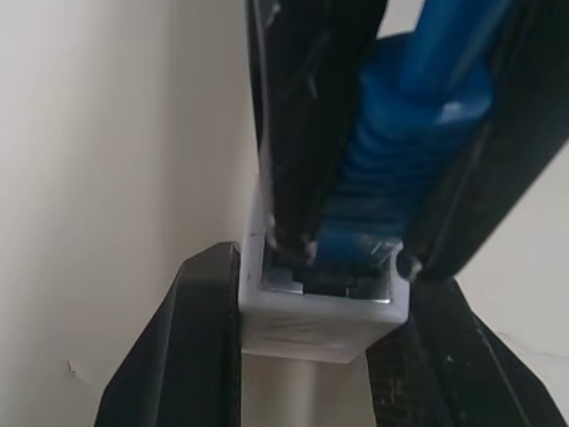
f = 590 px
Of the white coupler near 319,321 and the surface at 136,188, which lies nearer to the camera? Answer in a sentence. Between the white coupler near 319,321 and the surface at 136,188, the one more in the foreground is the white coupler near 319,321.
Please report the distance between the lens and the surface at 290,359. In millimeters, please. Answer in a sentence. The depth of the surface at 290,359 is 92 mm.
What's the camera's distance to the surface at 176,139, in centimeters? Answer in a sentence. The surface at 176,139 is at a depth of 10.9 cm.
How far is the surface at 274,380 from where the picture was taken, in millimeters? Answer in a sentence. The estimated depth of the surface at 274,380 from the camera is 91 mm.
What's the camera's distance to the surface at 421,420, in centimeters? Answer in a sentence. The surface at 421,420 lies at roughly 6.7 cm from the camera.
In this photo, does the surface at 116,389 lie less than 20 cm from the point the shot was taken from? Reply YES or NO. YES
